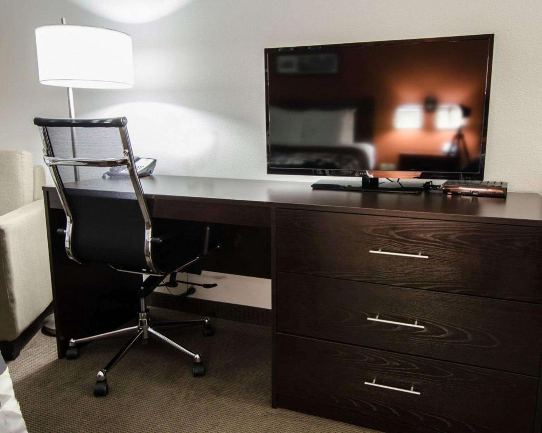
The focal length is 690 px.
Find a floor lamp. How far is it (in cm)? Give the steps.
Pixel: (81, 68)
Endpoints: (48, 332), (87, 26)
Size in pixels = √((87 - 48)² + (332 - 26)²) = 308 px
Real size ≈ 129.0 cm
Distance = focal length × real size / size in pixels = 690 × 129.0 / 308 = 289.0 cm
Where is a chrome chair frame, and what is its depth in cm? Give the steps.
Pixel: (149, 241)
Endpoints: (82, 120), (194, 375)
Size in pixels = √((194 - 82)² + (375 - 120)²) = 279 px
Real size ≈ 107.5 cm
Distance = focal length × real size / size in pixels = 690 × 107.5 / 279 = 265.9 cm
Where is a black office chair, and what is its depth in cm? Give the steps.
Pixel: (116, 223)
Endpoints: (73, 120), (194, 375)
Size in pixels = √((194 - 73)² + (375 - 120)²) = 282 px
Real size ≈ 107.5 cm
Distance = focal length × real size / size in pixels = 690 × 107.5 / 282 = 263.0 cm
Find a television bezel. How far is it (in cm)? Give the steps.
Pixel: (389, 172)
Endpoints: (267, 130), (488, 101)
Size in pixels = √((488 - 267)² + (130 - 101)²) = 223 px
Real size ≈ 83.9 cm
Distance = focal length × real size / size in pixels = 690 × 83.9 / 223 = 259.6 cm
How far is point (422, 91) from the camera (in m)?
2.52
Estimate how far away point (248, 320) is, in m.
3.23
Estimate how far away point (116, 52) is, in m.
2.91
